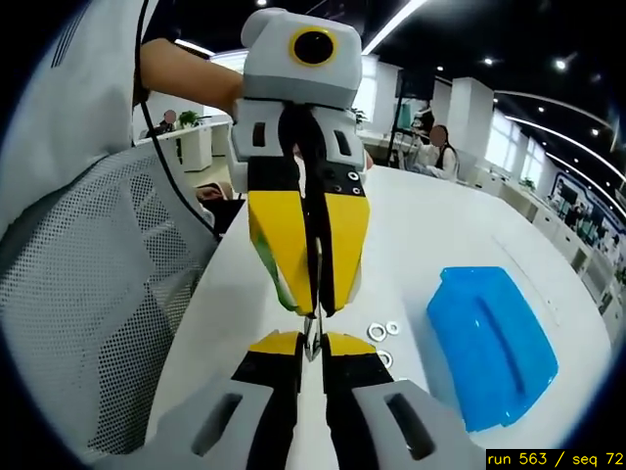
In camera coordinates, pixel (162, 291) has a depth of eighteen centimetres.
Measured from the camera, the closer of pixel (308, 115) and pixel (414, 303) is pixel (308, 115).
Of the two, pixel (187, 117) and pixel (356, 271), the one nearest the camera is pixel (356, 271).
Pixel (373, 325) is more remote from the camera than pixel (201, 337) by three centimetres.
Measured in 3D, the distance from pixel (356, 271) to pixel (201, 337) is fifteen centimetres.
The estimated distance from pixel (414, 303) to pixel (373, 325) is six centimetres.
